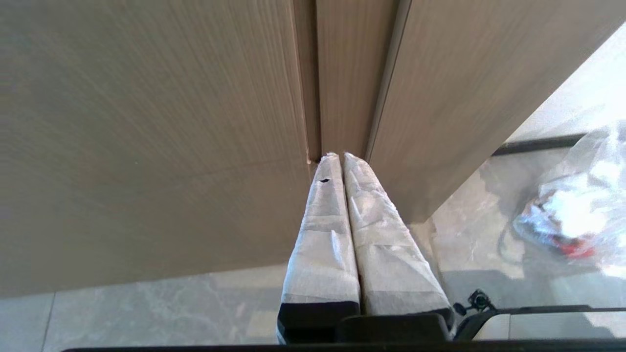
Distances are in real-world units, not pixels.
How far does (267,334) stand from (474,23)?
635 mm

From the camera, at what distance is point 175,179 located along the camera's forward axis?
11.51 inches

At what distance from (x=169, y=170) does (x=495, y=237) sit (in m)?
0.725

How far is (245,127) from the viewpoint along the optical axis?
0.235 metres

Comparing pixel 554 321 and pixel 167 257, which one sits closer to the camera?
pixel 554 321

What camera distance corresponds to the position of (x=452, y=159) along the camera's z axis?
1.462 feet

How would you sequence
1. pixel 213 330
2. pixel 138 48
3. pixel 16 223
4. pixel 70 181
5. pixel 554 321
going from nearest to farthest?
pixel 138 48 < pixel 70 181 < pixel 16 223 < pixel 554 321 < pixel 213 330

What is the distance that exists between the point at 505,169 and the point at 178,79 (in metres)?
0.839

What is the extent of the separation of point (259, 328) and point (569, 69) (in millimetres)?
646

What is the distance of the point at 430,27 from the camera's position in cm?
23.2

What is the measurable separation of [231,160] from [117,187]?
112 mm

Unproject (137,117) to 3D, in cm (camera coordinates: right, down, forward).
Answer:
(-11.5, -4.2, 21.0)

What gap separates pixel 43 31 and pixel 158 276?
62.8 centimetres

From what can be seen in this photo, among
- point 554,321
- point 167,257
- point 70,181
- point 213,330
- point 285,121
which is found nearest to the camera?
point 285,121

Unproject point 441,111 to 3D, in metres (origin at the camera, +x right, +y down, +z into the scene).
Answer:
(0.135, -0.074, 0.333)

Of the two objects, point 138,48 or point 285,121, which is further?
point 285,121

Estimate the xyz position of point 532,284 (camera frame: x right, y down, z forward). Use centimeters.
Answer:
(48.0, 22.4, 69.4)

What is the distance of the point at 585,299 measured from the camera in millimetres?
698

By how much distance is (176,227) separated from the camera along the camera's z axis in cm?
41.0

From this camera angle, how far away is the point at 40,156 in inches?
9.31

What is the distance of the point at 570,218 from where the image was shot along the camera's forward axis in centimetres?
67.9

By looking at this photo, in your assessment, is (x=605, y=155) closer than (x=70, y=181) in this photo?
No

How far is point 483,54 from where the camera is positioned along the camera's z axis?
0.867 feet
